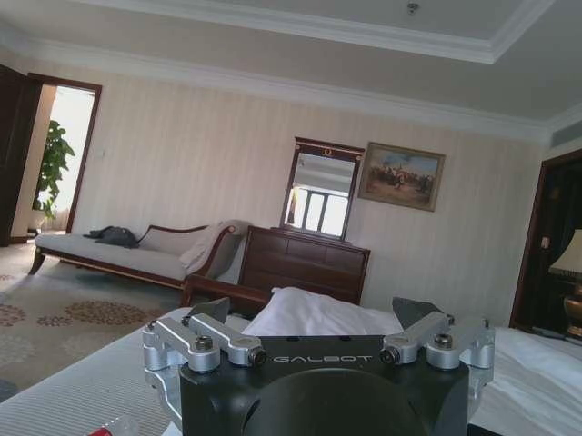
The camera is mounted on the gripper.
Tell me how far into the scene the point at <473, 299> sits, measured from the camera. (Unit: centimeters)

Seen from the camera, the point at <473, 299> lies at a depth of 354.2 cm.

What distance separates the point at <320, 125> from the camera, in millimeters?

The point at <320, 125> is at a depth of 3750 mm.

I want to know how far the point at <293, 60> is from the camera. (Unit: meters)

Relative to the camera, the point at <293, 60> sits at a depth of 3.292 m.

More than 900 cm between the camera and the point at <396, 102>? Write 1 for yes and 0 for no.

0

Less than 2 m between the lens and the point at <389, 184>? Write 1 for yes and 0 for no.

0

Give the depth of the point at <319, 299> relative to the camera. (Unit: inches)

From the lens, the point at <319, 299> is about 65.8 in away.

